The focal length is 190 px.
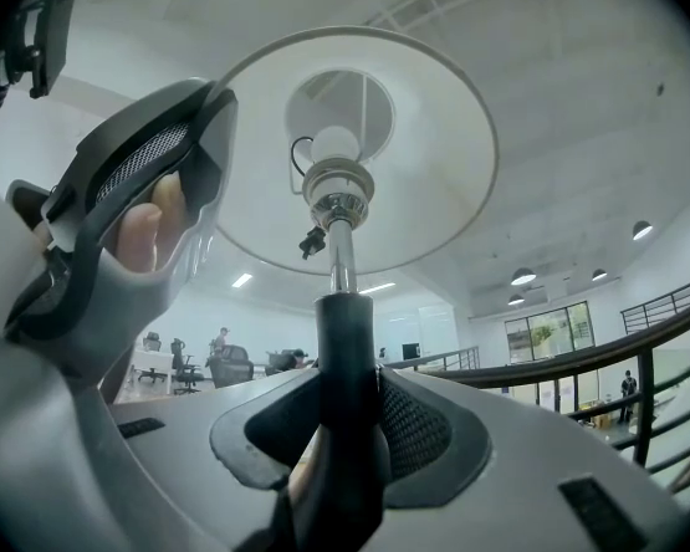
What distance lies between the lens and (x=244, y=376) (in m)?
1.59

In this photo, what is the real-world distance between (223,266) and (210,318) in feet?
5.63

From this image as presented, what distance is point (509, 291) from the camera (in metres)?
5.29

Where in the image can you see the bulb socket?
(336, 187)

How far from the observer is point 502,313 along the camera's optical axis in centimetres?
569.6

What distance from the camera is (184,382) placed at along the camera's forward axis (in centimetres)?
341.0

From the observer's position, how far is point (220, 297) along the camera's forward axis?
5.45m

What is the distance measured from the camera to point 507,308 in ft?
18.14

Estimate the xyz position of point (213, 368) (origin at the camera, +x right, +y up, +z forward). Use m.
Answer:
(-1.321, -0.921, 1.547)

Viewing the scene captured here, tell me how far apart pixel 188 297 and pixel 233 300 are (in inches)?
56.00

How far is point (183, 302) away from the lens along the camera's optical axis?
4.67 m

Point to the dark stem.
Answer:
(346, 359)

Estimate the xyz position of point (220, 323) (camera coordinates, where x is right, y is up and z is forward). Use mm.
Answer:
(-3917, -1496, 5220)

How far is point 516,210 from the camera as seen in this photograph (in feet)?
9.29
